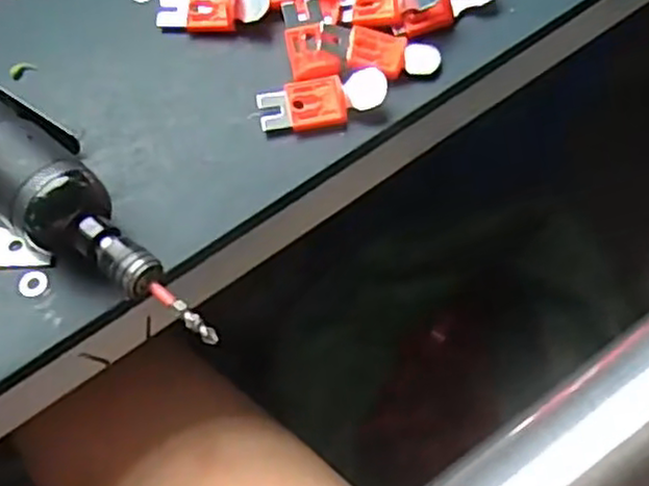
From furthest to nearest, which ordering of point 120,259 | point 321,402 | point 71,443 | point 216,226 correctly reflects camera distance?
1. point 321,402
2. point 71,443
3. point 216,226
4. point 120,259

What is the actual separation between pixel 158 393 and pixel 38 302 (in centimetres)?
8.6

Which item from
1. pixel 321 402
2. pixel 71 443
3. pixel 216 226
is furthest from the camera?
pixel 321 402

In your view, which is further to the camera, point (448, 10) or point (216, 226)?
point (448, 10)

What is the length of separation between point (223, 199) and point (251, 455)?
12.7 cm

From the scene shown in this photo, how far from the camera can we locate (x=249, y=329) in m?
0.79

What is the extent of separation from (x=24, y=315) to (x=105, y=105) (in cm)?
11.8

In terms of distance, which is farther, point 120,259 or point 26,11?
point 26,11

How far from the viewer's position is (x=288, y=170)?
0.35m

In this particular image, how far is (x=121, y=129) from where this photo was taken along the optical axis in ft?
1.20

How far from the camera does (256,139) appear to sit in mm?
363

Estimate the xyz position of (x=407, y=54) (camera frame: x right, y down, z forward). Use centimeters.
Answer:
(4.3, -9.8, 38.0)

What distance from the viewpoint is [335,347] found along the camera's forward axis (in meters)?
0.67

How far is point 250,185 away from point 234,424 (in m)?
0.12

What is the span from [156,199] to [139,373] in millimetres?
95

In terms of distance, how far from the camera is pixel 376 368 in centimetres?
67.0

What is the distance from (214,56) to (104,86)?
5.9 cm

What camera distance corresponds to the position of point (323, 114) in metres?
0.36

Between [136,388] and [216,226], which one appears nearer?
[216,226]

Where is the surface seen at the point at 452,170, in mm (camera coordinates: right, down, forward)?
(123, -70, 700)

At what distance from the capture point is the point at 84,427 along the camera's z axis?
37.7 centimetres

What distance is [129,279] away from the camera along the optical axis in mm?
293

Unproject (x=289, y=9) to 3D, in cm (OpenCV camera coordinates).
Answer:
(-1.8, -12.1, 37.9)
